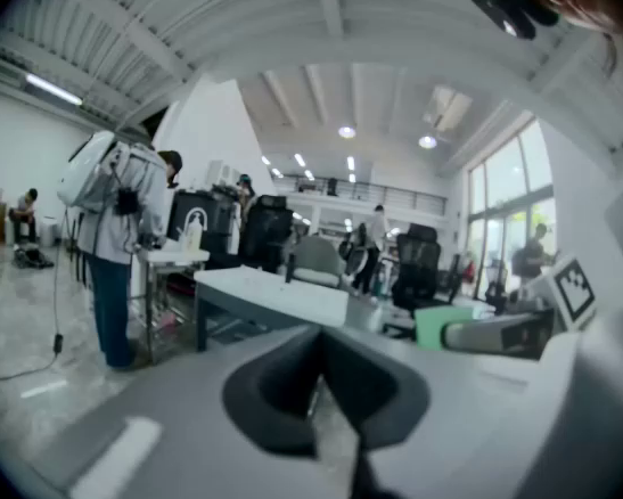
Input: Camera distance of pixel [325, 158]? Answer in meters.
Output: It's about 6.357 meters away.
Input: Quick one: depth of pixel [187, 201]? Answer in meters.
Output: Close to 1.440 meters.
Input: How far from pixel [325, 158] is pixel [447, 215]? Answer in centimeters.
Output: Somewhere around 535.2 centimeters.
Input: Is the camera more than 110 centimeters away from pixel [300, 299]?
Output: no
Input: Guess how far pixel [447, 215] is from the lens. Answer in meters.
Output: That's 5.528 meters.
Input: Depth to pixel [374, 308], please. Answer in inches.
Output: 95.9 inches.
